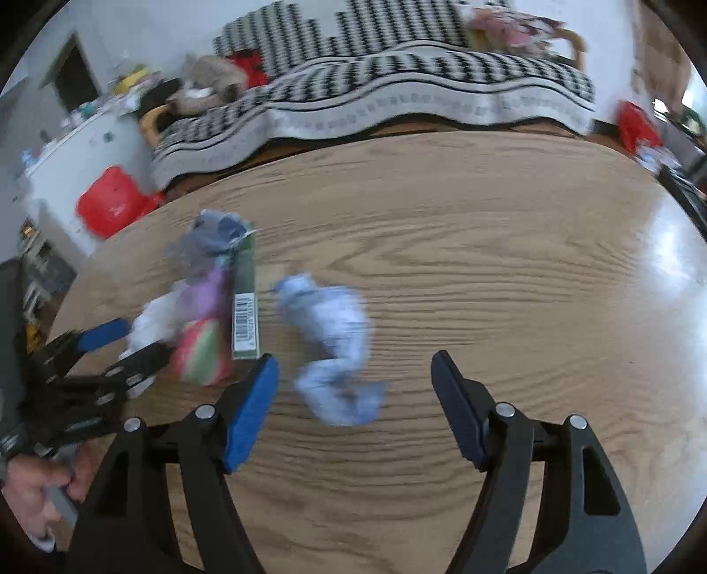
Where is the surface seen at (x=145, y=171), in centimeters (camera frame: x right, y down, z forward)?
(-124.1, -69.7, 114.5)

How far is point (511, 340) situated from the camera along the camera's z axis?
0.133 meters

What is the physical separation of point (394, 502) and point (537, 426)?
0.258ft

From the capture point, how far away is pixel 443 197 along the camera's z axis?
8.49 inches

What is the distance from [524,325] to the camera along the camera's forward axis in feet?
0.445

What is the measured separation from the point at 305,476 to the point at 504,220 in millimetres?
219

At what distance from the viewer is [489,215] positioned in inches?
7.52

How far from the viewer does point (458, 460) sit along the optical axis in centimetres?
10.5

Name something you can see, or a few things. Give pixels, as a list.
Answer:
- barcode [245, 308]
- pale blue crumpled wrapper [332, 349]

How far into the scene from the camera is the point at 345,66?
0.650 meters

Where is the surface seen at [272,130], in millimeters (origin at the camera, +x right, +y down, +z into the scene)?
(-245, -473, 688)

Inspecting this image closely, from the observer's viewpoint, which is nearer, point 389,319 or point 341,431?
point 341,431

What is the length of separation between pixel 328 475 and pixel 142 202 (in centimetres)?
140.4

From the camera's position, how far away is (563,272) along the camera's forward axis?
14.6cm

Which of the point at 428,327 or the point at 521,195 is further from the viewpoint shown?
the point at 521,195

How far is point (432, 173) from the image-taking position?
23.9 centimetres

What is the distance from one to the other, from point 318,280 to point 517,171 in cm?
22.0
